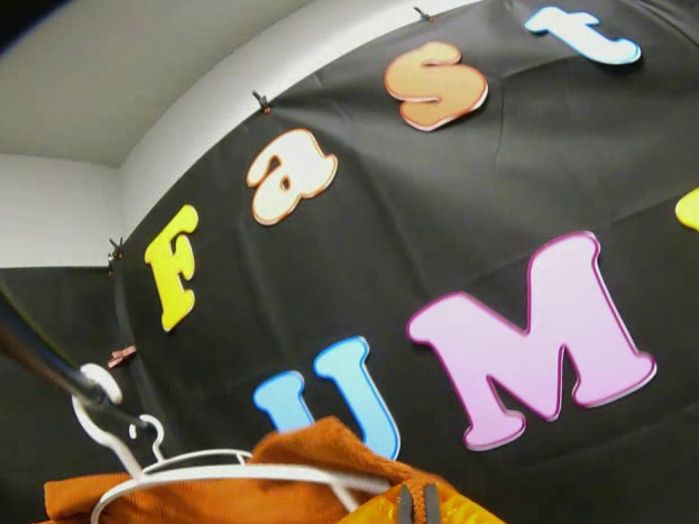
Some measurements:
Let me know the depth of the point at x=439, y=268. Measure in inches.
22 inches
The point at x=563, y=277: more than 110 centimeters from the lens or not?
no
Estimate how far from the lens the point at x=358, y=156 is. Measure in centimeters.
69 centimeters
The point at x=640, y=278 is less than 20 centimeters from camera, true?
no
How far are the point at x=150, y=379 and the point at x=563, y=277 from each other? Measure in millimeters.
1079 millimeters
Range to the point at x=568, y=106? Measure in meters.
0.50 meters
